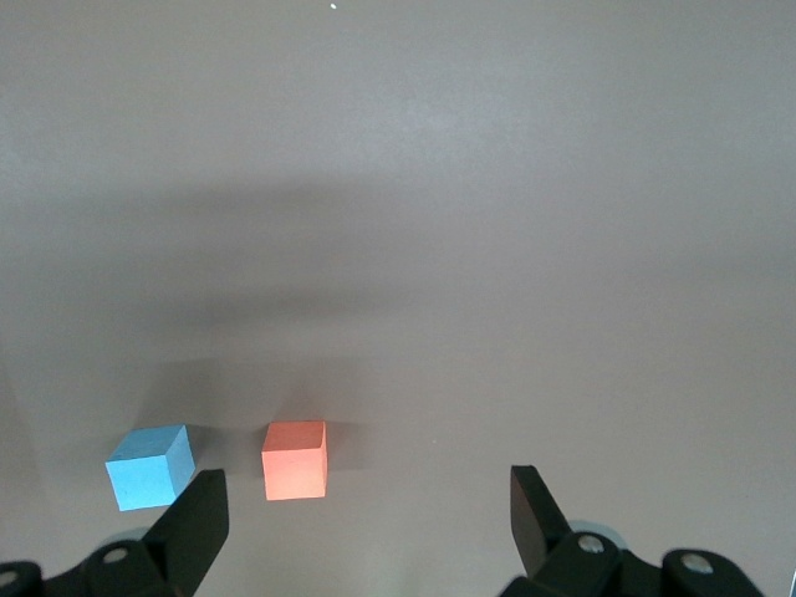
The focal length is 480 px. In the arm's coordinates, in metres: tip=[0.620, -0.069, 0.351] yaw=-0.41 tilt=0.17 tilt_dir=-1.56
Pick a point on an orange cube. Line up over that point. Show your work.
Orange cube: pixel (295, 460)
Going straight down, the gripper lands at: (363, 267)
Gap right in the picture: about -0.077 m
Gap up in the picture: about -0.189 m
Picture right, in the arm's axes = (cos(yaw), sin(yaw)) = (cos(-0.41), sin(-0.41)) = (0.917, -0.399)
Picture up, in the arm's axes = (-sin(yaw), cos(yaw)) = (0.399, 0.917)
Move = gap right * picture right + gap up * picture up = -0.077 * (0.917, -0.399) + (-0.189) * (0.399, 0.917) = (-0.146, -0.143) m
New position = tip + move = (0.620, -0.069) + (-0.146, -0.143) = (0.474, -0.212) m
Length of the move = sqrt((-0.146)^2 + (-0.143)^2) = 0.204 m
Lined up to begin with (within 0.02 m)? 0.204 >= 0.02, so no
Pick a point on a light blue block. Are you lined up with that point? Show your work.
Light blue block: pixel (149, 468)
Going straight down, the gripper lands at: (363, 267)
Gap right in the picture: about -0.220 m
Gap up in the picture: about -0.185 m
Picture right, in the arm's axes = (cos(yaw), sin(yaw)) = (cos(-0.41), sin(-0.41)) = (0.917, -0.399)
Picture up, in the arm's axes = (-sin(yaw), cos(yaw)) = (0.399, 0.917)
Move = gap right * picture right + gap up * picture up = -0.220 * (0.917, -0.399) + (-0.185) * (0.399, 0.917) = (-0.276, -0.082) m
New position = tip + move = (0.620, -0.069) + (-0.276, -0.082) = (0.344, -0.151) m
Length of the move = sqrt((-0.276)^2 + (-0.082)^2) = 0.288 m
Lined up (within 0.02 m)? 0.288 >= 0.02, so no
